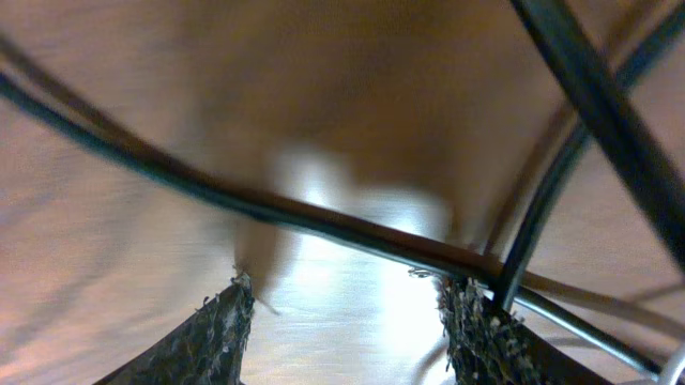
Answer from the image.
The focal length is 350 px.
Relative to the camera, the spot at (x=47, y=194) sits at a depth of 9.1 centimetres.
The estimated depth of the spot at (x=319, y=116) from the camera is 7.6 centimetres.
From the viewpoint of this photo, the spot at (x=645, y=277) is 9.0 centimetres away.
